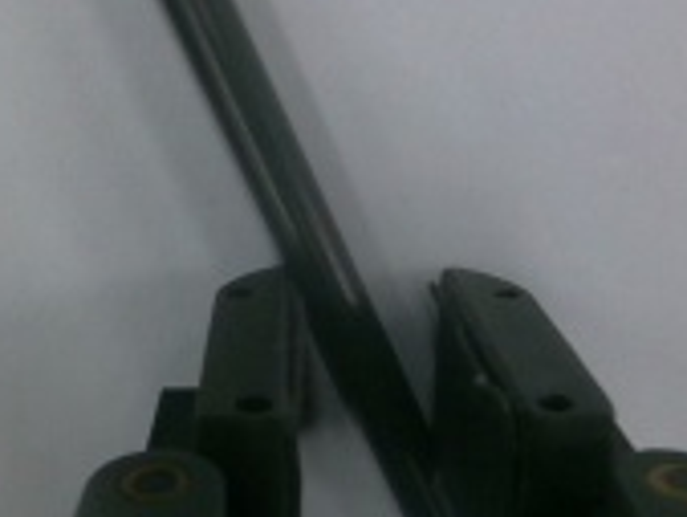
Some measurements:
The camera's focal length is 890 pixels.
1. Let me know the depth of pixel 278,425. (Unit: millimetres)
~67 mm
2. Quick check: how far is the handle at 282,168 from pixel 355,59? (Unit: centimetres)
~1.5 cm
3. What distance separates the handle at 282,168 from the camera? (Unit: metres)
~0.100 m
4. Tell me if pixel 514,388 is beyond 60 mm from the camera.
Yes
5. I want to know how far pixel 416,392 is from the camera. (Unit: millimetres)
~96 mm
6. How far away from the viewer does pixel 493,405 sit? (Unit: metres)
~0.073 m
